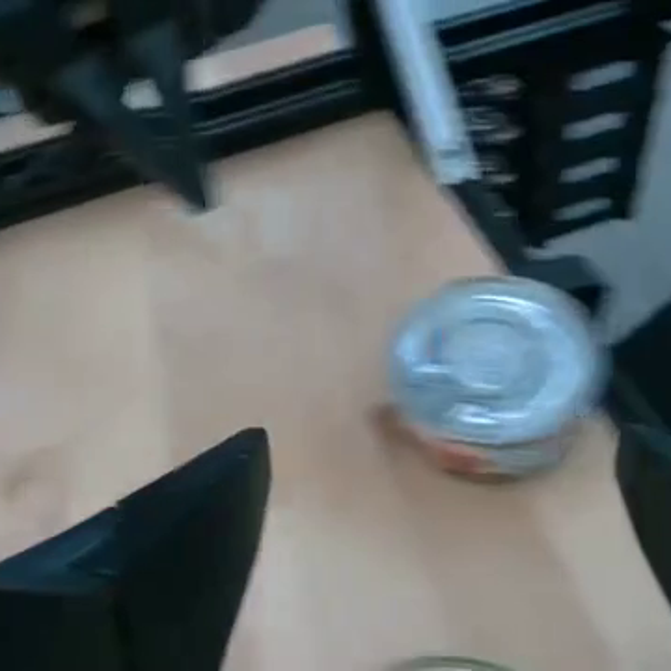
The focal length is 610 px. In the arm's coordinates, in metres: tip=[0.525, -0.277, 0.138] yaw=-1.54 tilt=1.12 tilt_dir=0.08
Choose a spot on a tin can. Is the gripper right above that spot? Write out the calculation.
Tin can: at (500, 362)
Spot straight below the gripper: (465, 665)
Error right in the picture ≈ 0.024 m
Error up in the picture ≈ 0.100 m
Picture right, in the arm's axes = (cos(yaw), sin(yaw)) = (cos(-1.54), sin(-1.54)) = (0.031, -1.000)
Picture up, in the arm's axes = (-sin(yaw), cos(yaw)) = (1.000, 0.031)
Move = error right · picture right + error up · picture up = 0.024 · (0.031, -1.000) + 0.100 · (1.000, 0.031) = (0.101, -0.021) m
New position = tip + move = (0.525, -0.277) + (0.101, -0.021) = (0.626, -0.298) m
Distance to move = √(0.101² + (-0.021)²) = 0.103 m
Lined up (within 0.02 m)? 0.103 ≥ 0.02, so no
